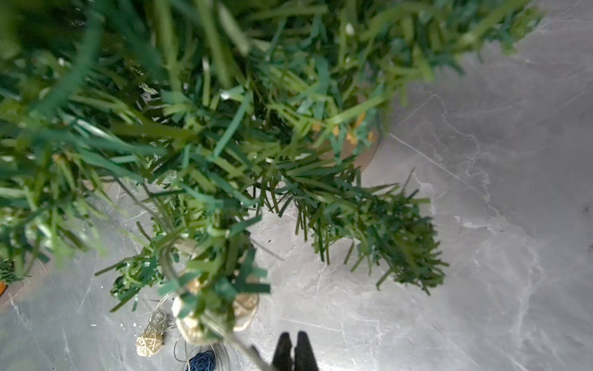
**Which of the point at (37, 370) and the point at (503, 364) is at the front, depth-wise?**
point at (503, 364)

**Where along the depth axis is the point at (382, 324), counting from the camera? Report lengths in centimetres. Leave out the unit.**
22.2

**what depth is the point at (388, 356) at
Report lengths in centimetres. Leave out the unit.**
21.6

